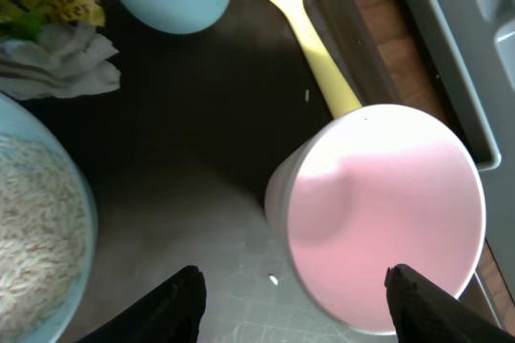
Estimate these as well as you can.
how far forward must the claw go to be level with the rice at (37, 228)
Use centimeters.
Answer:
about 3.8 cm
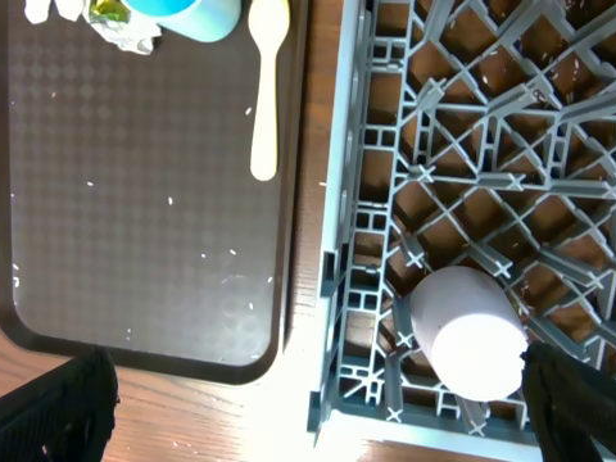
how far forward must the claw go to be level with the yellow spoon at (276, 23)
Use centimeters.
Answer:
about 30.5 cm
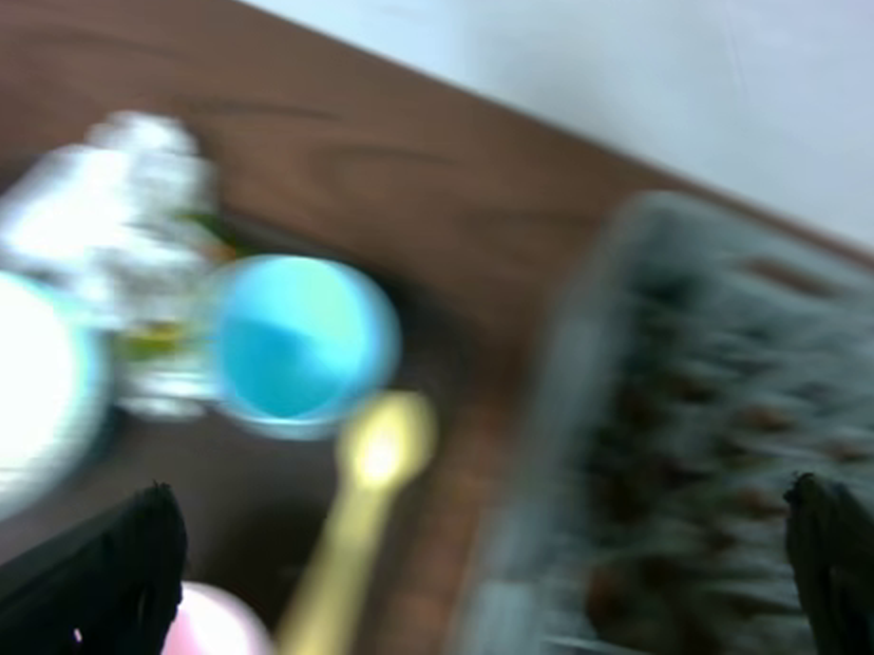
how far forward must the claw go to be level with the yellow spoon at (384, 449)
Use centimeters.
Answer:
about 19.6 cm
